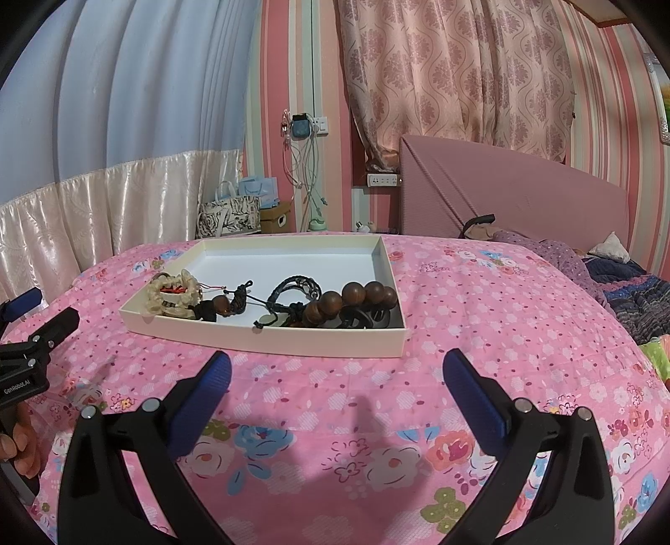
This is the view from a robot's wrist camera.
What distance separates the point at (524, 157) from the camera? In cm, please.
approx. 101.8cm

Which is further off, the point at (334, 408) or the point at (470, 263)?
the point at (470, 263)

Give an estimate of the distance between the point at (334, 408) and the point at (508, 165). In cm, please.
approx. 141.2cm

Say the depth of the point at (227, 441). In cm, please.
approx. 14.3cm

